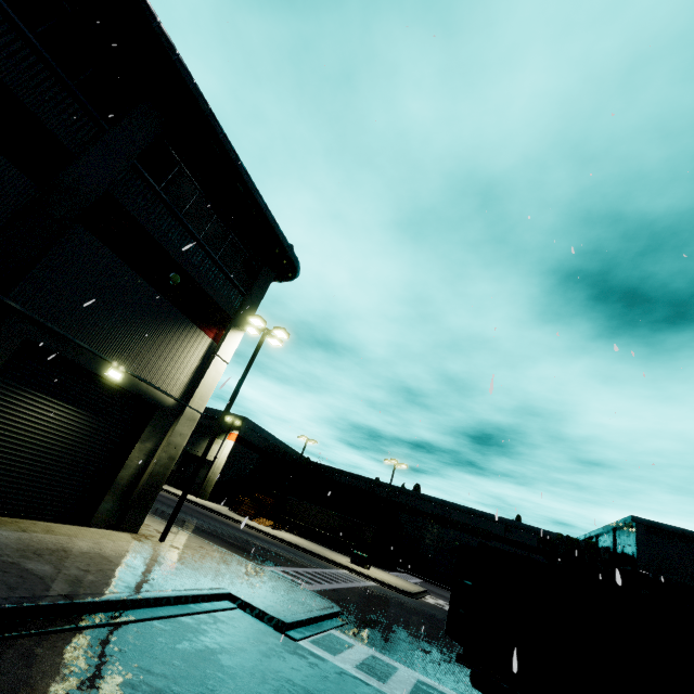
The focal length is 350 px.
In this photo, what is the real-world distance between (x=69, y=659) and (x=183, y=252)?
12.3 m

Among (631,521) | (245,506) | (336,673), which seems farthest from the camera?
(631,521)

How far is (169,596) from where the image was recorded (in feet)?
27.0

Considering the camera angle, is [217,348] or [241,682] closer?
[241,682]

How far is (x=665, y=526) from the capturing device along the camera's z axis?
145ft

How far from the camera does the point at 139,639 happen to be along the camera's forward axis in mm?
6480

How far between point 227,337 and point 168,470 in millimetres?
6024

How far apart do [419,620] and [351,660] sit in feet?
37.1

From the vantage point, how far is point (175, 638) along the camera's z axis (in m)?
7.01

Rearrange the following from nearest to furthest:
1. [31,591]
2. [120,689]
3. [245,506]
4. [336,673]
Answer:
[120,689] < [31,591] < [336,673] < [245,506]

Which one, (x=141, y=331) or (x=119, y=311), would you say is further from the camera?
(x=141, y=331)

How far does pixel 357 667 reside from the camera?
896cm

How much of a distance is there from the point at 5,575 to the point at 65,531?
448 cm

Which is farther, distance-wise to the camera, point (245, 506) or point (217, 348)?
point (245, 506)

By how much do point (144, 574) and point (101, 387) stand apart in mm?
6181

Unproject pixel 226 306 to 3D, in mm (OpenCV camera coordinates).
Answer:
(-5613, -1888, 16109)

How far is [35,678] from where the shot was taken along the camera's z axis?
4.60m

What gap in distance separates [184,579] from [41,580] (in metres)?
4.04

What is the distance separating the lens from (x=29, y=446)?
10258 millimetres

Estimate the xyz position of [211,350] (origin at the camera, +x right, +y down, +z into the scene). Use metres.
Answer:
(-6.09, 0.17, 15.66)

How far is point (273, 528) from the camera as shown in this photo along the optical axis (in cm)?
3594

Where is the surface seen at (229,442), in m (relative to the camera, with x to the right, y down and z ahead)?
(-15.33, 12.51, 45.22)

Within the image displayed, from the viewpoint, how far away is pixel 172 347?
1383 centimetres
